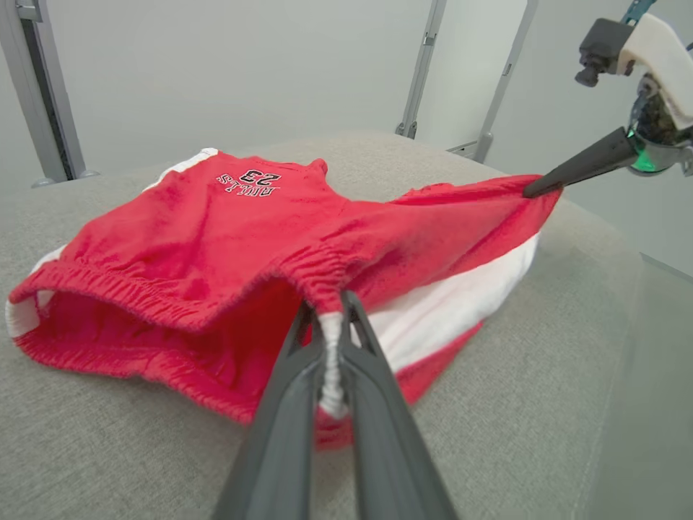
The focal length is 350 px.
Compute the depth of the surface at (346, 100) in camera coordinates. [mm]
962 mm
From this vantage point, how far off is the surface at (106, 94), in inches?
22.7 in
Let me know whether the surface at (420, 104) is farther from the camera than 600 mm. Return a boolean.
true
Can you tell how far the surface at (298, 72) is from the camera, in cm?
81.7 cm
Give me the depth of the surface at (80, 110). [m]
0.560 m
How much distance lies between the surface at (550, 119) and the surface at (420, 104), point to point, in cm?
39.3 cm
